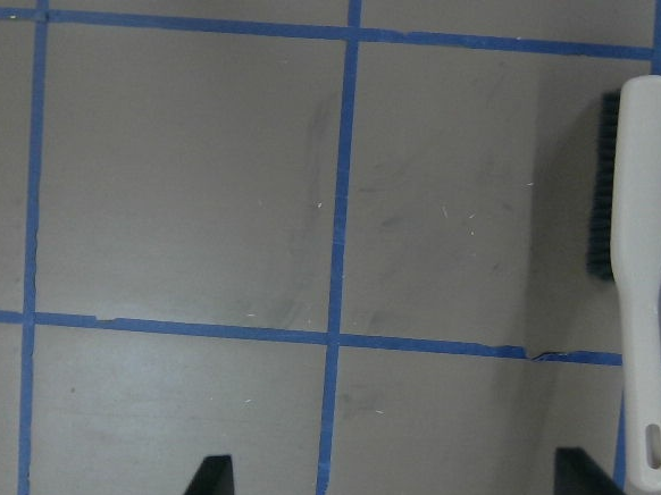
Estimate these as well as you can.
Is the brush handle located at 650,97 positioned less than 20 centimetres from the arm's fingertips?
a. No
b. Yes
a. No
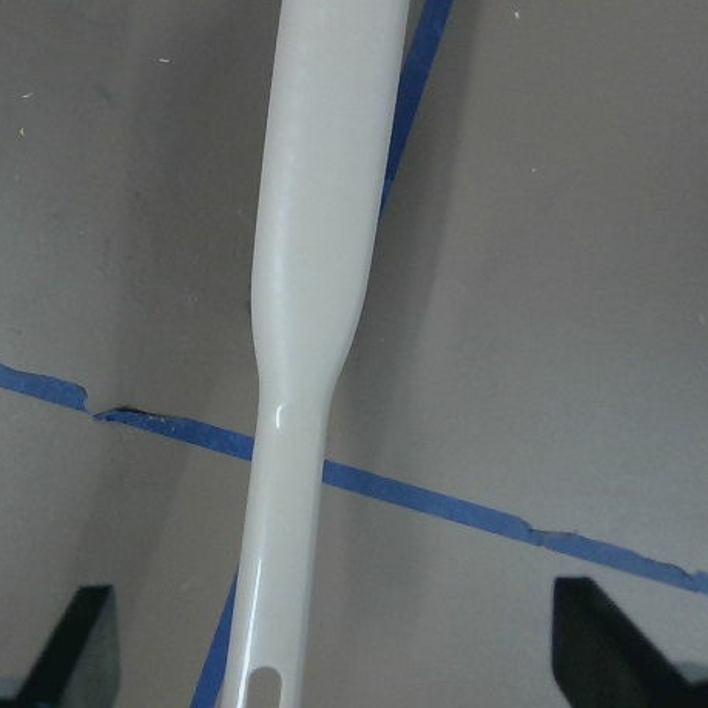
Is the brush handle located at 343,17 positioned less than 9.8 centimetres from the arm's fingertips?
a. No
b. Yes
a. No
